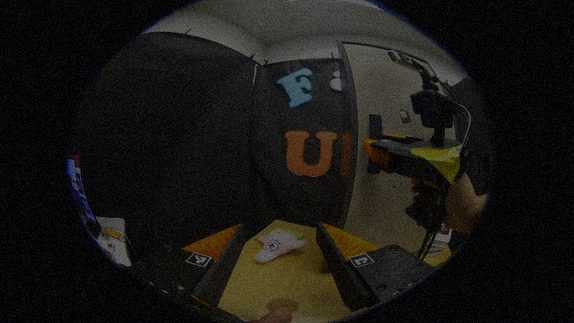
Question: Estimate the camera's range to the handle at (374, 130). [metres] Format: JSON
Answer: {"value_m": 0.259}

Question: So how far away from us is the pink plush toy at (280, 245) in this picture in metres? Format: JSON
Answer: {"value_m": 0.463}

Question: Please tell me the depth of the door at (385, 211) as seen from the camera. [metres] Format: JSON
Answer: {"value_m": 0.283}

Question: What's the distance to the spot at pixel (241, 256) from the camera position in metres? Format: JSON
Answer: {"value_m": 0.448}

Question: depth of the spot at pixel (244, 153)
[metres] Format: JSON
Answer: {"value_m": 0.824}

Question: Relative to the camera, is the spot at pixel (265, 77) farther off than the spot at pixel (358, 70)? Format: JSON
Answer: {"value": true}

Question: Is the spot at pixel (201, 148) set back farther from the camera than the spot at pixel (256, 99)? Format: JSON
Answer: {"value": false}

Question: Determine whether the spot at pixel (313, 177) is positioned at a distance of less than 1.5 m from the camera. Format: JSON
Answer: {"value": true}

